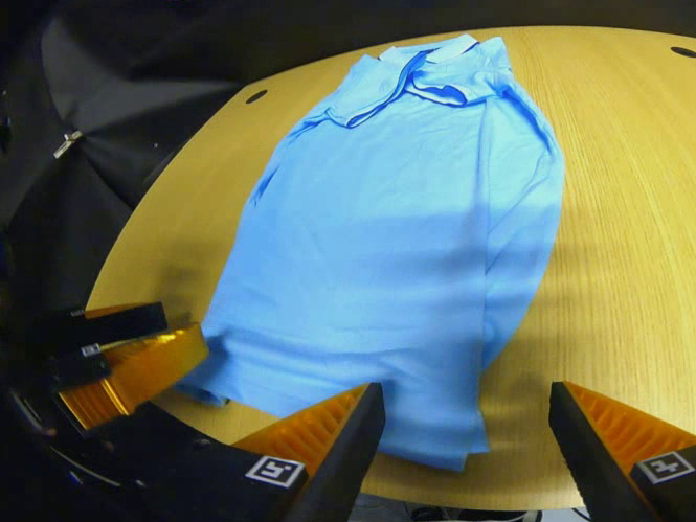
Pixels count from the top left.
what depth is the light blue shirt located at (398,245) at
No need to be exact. approx. 24 centimeters
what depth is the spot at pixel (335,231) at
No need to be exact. approx. 28 centimeters
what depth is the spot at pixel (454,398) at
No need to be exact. approx. 17 centimeters
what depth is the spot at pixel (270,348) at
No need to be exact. approx. 24 centimeters
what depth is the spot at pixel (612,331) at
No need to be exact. approx. 14 centimeters
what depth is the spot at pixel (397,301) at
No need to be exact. approx. 22 centimeters
